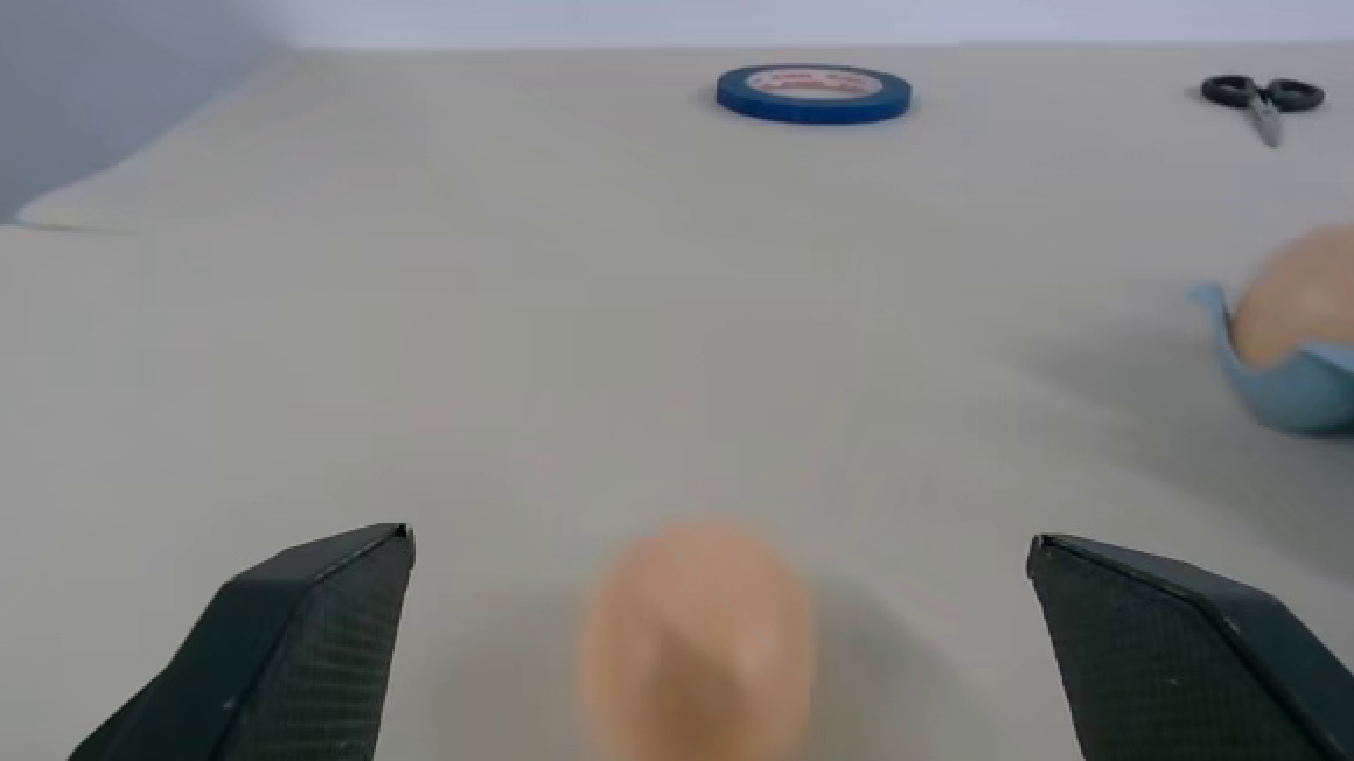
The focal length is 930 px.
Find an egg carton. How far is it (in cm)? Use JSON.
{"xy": [1331, 388], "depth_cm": 22.2}
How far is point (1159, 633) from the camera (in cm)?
7.8
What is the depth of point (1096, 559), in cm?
9.1
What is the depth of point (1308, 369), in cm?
22.4
